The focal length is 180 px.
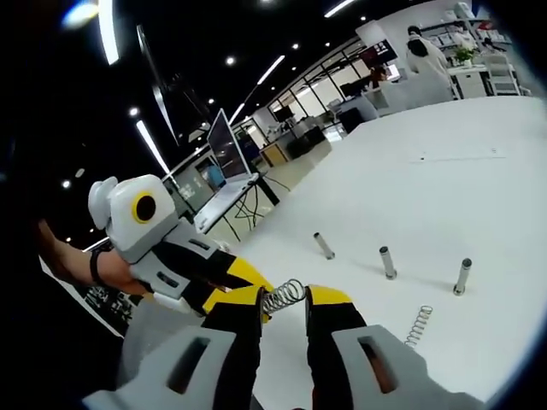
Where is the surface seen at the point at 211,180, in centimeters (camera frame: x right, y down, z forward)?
(-212.6, -86.4, 517.3)

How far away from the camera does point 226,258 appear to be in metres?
0.151

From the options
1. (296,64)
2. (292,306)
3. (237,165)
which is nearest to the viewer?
(292,306)

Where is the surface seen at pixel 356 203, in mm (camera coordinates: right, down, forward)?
(173, -12, 393)

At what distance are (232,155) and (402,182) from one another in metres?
0.519

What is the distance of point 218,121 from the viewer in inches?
21.73

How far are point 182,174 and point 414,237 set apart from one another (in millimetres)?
5792

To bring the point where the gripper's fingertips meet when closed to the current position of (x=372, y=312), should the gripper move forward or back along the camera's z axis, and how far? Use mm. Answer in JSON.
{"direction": "forward", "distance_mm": 56}

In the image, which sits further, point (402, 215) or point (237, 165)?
point (237, 165)

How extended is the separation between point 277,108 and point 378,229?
593.2cm

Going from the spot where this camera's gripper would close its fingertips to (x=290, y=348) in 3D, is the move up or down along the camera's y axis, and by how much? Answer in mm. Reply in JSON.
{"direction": "down", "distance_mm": 136}

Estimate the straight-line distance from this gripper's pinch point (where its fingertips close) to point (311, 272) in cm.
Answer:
19.8

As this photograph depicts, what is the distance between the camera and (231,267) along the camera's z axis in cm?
14.3

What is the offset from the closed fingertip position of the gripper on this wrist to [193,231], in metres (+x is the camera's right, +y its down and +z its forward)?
(-0.097, -0.039, 0.049)

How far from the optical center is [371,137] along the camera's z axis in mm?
681

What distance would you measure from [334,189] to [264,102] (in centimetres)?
586.8

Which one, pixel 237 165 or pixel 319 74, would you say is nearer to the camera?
pixel 237 165

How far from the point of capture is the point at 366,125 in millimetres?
891

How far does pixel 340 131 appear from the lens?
4465 millimetres

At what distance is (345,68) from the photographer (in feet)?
13.959

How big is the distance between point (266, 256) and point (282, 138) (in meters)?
4.856

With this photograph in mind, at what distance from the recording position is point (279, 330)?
23.8 cm

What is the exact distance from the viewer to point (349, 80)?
4.411 m

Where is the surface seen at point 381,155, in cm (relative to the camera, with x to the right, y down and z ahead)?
(32.2, -17.4, 50.2)

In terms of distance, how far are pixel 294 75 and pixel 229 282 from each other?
6407 mm

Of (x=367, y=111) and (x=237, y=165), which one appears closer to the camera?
(x=237, y=165)

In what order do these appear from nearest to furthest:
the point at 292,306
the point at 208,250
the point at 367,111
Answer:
the point at 208,250, the point at 292,306, the point at 367,111
